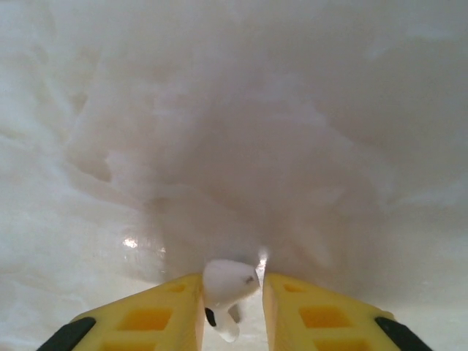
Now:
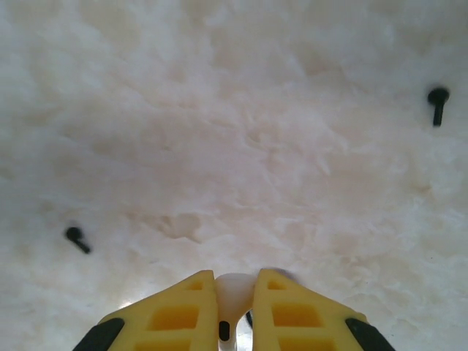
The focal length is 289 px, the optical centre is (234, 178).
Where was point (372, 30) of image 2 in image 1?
out of view
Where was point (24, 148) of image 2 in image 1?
out of view
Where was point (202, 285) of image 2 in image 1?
on the gripper
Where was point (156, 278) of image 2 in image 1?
out of view
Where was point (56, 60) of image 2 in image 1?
out of view
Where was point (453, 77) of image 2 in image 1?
out of view
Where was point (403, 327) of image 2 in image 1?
out of view
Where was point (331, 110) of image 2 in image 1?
[352, 58]
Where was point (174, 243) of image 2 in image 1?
out of view
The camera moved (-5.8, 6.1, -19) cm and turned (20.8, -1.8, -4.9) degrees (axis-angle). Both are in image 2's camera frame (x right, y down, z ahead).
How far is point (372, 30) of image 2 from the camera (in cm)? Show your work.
Match in image 1: out of view, so can't triangulate
Depth ≈ 25.6 cm
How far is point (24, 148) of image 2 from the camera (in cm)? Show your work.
Match in image 1: out of view, so can't triangulate
Depth ≈ 30.5 cm
